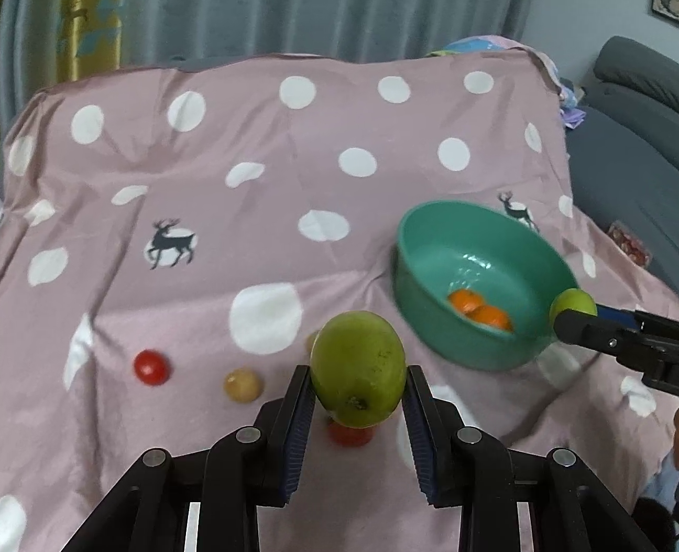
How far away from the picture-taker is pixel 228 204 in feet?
1.42

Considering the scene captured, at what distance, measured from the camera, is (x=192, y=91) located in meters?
0.45

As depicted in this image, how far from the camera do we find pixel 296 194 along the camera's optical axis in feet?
1.53

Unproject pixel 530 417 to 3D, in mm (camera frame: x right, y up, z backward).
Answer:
(170, -126, -231)

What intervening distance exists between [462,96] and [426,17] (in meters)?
0.63

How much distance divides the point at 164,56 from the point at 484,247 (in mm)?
937

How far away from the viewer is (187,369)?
24.4 centimetres

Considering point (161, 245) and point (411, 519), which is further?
point (161, 245)

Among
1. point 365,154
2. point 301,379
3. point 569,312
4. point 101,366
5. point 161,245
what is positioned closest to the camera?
point 301,379

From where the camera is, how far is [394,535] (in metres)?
0.16

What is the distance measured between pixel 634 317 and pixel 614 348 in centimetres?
6.9

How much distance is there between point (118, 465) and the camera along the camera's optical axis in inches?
6.42

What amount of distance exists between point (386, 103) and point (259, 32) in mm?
511

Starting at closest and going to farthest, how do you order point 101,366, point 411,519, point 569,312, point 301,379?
point 301,379 < point 569,312 < point 411,519 < point 101,366

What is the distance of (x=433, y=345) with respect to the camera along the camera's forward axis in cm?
27.5

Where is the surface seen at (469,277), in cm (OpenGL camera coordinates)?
(16.0, -0.1, -37.7)

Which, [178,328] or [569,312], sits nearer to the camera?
[569,312]

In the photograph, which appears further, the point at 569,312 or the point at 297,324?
the point at 297,324

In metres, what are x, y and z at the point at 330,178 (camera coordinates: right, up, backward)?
(-0.015, 0.160, -0.516)

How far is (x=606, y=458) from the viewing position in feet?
0.64

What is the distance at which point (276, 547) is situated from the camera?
150 millimetres

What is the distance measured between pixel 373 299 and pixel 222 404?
16.3 centimetres

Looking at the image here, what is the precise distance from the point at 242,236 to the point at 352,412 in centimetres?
32.6
